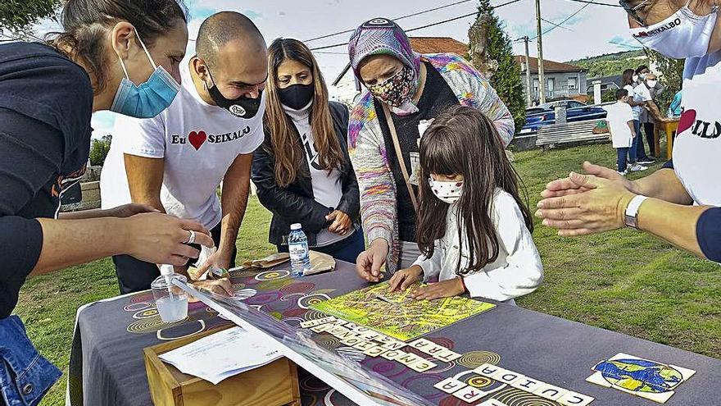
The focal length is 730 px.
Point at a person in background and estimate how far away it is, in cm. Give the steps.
Location: (197, 147)
Edge pixels: (142, 289), (243, 16)
Apparent size = √((243 - 142)² + (289 - 16)²) = 291 px
True size ≈ 87.7 cm
Distance = focal length × true size / apparent size = 730 × 87.7 / 291 = 220.0 cm
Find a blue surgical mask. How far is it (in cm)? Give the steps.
Location: (145, 92)
Edge pixels: (111, 111), (172, 76)
Apparent size = √((172 - 111)² + (111 - 76)²) = 70 px
True size ≈ 15.5 cm
Distance = focal length × true size / apparent size = 730 × 15.5 / 70 = 161.6 cm
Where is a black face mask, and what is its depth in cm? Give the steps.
Location: (236, 103)
Edge pixels: (208, 91), (257, 111)
Apparent size = √((257 - 208)² + (111 - 91)²) = 53 px
True size ≈ 15.6 cm
Distance = focal length × true size / apparent size = 730 × 15.6 / 53 = 214.9 cm
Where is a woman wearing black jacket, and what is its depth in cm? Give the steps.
Location: (306, 158)
Edge pixels: (283, 38), (324, 252)
Apparent size = √((324 - 283)² + (252 - 38)²) = 218 px
True size ≈ 74.7 cm
Distance = focal length × true size / apparent size = 730 × 74.7 / 218 = 250.1 cm
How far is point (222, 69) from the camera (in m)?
2.080
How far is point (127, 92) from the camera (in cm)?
158.3
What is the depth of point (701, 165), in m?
1.579
